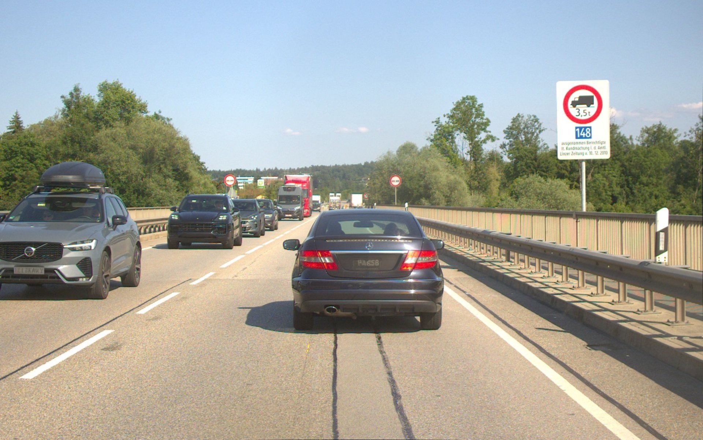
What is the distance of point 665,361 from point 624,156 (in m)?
13.0

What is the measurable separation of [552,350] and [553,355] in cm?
37

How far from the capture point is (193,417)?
8.85 metres

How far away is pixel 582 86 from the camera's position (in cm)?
2426

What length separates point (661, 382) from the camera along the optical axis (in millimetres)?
10622

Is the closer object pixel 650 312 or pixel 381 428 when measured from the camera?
pixel 381 428

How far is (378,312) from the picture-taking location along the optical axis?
42.4ft

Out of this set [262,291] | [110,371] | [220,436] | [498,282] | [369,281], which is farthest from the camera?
[498,282]

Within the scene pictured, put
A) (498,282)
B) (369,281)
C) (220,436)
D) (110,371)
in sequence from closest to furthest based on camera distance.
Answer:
1. (220,436)
2. (110,371)
3. (369,281)
4. (498,282)

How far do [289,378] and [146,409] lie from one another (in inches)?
76.2

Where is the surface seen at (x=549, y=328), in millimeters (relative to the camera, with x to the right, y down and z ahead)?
(2407, 1346, 15053)

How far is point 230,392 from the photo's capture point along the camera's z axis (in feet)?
32.9

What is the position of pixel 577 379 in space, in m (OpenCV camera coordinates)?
(1.96, 1.40, 10.78)

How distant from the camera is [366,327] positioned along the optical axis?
44.6 ft

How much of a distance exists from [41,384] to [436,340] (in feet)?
15.9

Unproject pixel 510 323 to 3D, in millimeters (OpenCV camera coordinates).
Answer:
(2000, 1333, 15582)

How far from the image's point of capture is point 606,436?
8164 mm

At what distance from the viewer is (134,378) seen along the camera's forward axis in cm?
1064

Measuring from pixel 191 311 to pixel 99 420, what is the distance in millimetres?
8469

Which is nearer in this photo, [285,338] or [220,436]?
[220,436]

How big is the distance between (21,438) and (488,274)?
18.6 meters

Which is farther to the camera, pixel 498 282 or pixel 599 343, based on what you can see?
pixel 498 282

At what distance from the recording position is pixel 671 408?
30.7ft
